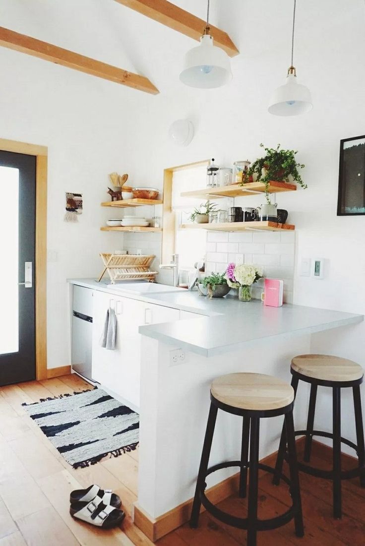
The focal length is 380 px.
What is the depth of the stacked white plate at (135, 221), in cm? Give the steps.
Endpoints: (121, 221), (149, 222)
Physical size ≈ 28.7 cm
Size in pixels = √((149 − 121)² + (222 − 221)²) = 28 px
Depth = focal length × physical size / size in pixels = 380 × 28.7 / 28 = 389.5 cm
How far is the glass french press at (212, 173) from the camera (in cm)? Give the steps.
Endpoints: (213, 158), (211, 187)
Physical size ≈ 23.8 cm
Size in pixels = √((213 − 211)² + (187 − 158)²) = 29 px
Depth = focal length × physical size / size in pixels = 380 × 23.8 / 29 = 311.9 cm
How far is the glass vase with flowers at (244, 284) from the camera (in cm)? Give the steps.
Endpoints: (243, 264), (243, 301)
Physical size ≈ 27.1 cm
Size in pixels = 301 − 264 = 37 px
Depth = focal length × physical size / size in pixels = 380 × 27.1 / 37 = 278.3 cm
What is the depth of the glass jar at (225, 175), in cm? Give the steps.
Endpoints: (224, 167), (224, 186)
Physical size ≈ 14.9 cm
Size in pixels = 186 − 167 = 19 px
Depth = focal length × physical size / size in pixels = 380 × 14.9 / 19 = 298.0 cm
